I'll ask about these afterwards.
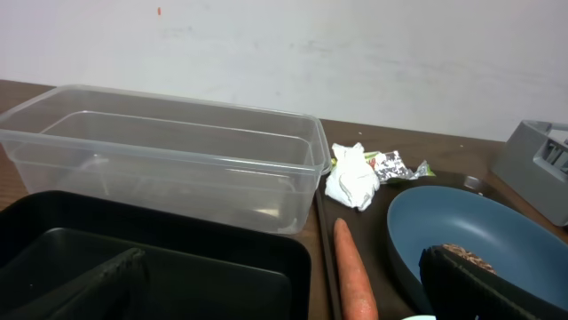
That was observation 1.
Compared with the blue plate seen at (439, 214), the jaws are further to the left in the image.
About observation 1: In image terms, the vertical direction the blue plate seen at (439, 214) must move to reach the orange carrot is down.
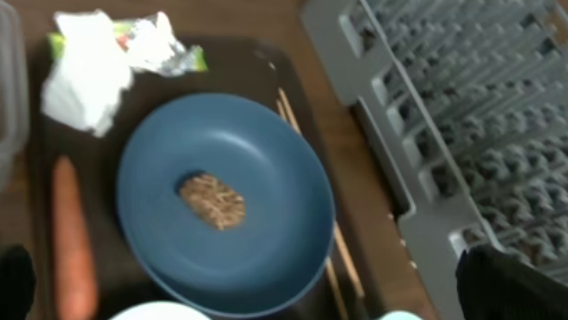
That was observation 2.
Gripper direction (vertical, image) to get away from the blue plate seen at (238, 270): up.
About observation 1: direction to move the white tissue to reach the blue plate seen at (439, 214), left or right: right
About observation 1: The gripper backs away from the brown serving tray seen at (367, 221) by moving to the left.
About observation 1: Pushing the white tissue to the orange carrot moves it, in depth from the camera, closer
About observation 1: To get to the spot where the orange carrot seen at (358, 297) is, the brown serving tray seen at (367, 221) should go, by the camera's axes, 1.7 inches left, 1.5 inches down and 4.9 inches back.
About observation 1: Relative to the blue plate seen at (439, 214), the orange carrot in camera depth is closer.
